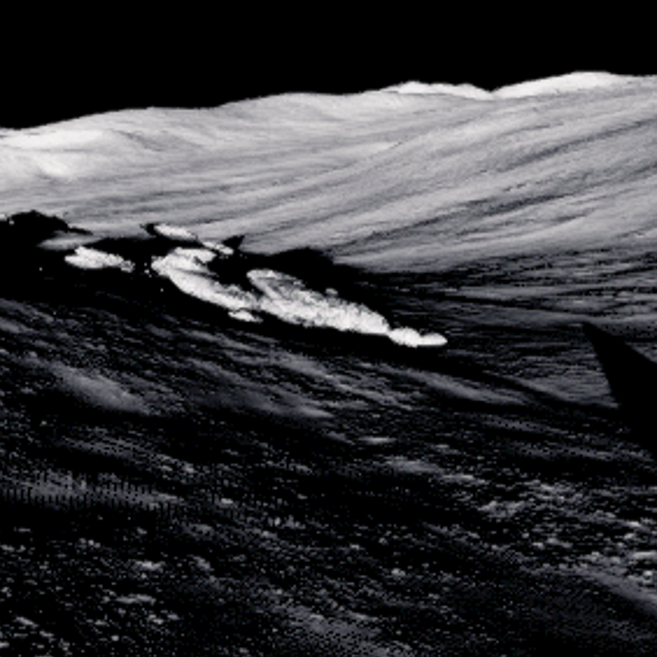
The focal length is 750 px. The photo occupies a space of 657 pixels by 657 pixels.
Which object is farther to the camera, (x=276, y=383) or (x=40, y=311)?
(x=40, y=311)

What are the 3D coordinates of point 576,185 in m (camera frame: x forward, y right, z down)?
(41.55, 13.50, -7.66)

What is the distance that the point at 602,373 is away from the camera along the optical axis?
10611 mm

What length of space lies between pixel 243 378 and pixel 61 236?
22621mm

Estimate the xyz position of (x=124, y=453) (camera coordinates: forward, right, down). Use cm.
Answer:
(540, -150, 93)

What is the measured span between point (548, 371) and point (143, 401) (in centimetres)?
629

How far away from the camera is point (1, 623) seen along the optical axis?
9.98 ft

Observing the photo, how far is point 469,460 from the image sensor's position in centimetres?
640

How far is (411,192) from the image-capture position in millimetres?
58023

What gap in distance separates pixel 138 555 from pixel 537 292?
697 inches

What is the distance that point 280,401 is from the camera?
7.59m

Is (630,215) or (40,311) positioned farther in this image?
(630,215)

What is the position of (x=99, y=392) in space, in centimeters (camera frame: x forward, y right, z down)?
(666, -208, 60)

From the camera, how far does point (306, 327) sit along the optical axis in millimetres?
12427

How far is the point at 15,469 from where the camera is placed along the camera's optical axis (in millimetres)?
4735

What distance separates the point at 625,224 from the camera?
29695 millimetres

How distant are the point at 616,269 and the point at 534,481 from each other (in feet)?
58.3

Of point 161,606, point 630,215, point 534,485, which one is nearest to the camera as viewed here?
point 161,606

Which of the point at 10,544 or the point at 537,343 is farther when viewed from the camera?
the point at 537,343

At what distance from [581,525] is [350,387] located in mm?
3587

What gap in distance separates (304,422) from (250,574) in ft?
10.7

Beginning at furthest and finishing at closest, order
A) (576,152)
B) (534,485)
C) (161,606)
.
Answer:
(576,152), (534,485), (161,606)

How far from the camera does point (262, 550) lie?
4161mm
